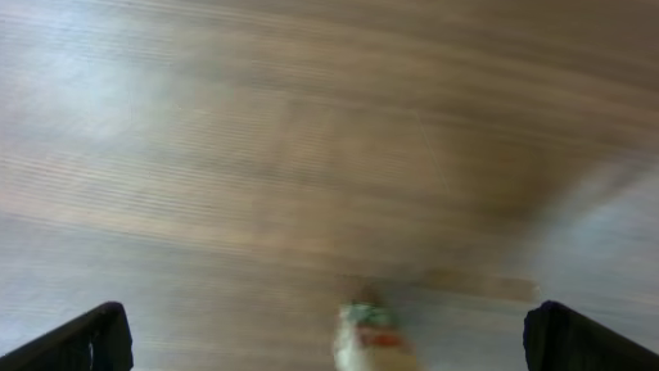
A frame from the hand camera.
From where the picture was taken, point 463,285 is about 280 millimeters away.
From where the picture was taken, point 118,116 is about 242 millimeters away.
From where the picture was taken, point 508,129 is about 265 millimeters away.
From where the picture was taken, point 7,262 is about 250 millimeters away.
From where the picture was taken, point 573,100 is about 266 millimeters away.
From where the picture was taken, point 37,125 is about 239 millimeters away.
